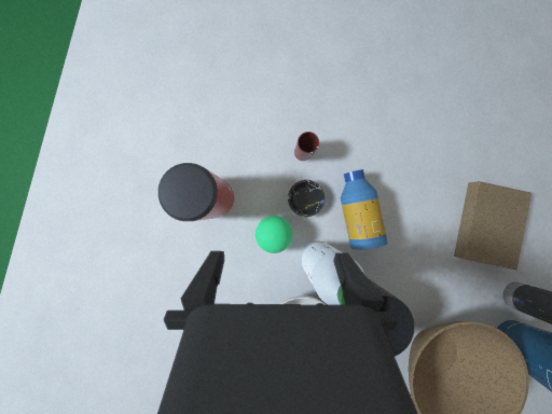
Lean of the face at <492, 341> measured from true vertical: 30 deg
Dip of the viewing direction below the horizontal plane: 89 deg
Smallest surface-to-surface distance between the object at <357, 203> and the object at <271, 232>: 8 cm
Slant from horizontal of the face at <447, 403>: 57 deg
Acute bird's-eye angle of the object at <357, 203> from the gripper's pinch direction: 77 deg
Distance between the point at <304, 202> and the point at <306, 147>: 9 cm
